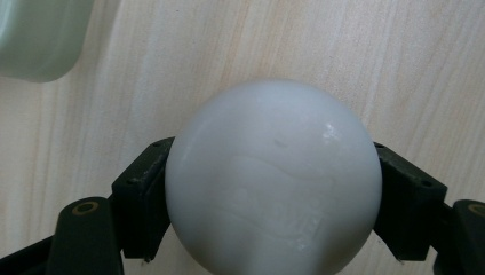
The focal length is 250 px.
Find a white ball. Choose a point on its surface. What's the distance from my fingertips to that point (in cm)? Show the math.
Where the fingertips would meet: pixel (263, 154), depth ~ 11.4 cm
White ball: pixel (273, 180), depth ~ 6.5 cm
Ahead = object depth - fingertip depth = 6.5 - 11.4 = -4.9 cm
Right of the fingertips ~ -0.1 cm
Down from the fingertips ~ 0.4 cm
Distance = sqrt(ahead**2 + right**2 + down**2) = sqrt((-4.9)**2 + (-0.1)**2 + 0.4**2) = 4.9 cm
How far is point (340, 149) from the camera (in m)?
0.066
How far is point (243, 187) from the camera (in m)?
0.065
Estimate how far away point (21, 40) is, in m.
0.082
